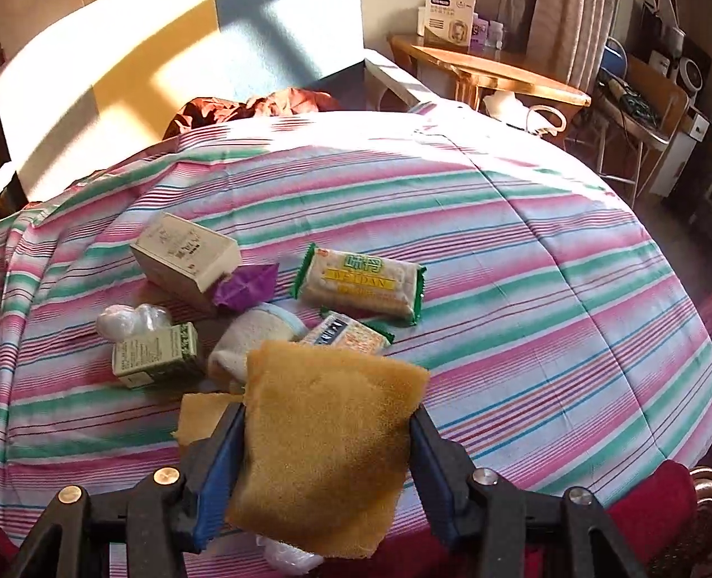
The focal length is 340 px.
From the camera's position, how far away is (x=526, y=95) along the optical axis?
2.506ft

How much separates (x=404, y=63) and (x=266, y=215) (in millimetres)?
1023

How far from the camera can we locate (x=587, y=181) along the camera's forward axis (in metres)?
0.467

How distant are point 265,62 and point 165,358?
2.756 ft

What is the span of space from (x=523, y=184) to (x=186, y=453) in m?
0.496

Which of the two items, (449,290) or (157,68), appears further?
(157,68)

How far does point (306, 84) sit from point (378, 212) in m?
0.670

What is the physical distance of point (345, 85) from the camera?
2.773 feet

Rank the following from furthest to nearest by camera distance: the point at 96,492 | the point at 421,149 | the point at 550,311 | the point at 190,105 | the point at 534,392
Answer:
the point at 190,105 > the point at 421,149 > the point at 550,311 > the point at 534,392 > the point at 96,492

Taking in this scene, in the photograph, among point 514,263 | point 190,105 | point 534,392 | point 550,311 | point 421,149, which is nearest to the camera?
point 534,392

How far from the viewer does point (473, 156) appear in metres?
0.462

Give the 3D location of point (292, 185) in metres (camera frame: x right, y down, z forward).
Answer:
(-0.074, -0.125, 0.393)

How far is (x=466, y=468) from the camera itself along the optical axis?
0.254 ft

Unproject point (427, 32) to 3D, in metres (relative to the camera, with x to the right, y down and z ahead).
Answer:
(0.249, -0.830, 0.864)

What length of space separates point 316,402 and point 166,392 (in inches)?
7.55

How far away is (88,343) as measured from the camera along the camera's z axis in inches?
9.77

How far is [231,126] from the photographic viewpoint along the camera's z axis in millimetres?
429

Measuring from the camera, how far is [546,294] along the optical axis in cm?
31.1

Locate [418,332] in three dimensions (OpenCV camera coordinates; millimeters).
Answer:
(52, 35, 278)

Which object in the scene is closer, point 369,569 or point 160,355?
point 369,569

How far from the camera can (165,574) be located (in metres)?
0.037

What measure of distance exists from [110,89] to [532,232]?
1017mm

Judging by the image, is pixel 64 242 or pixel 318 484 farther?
pixel 64 242
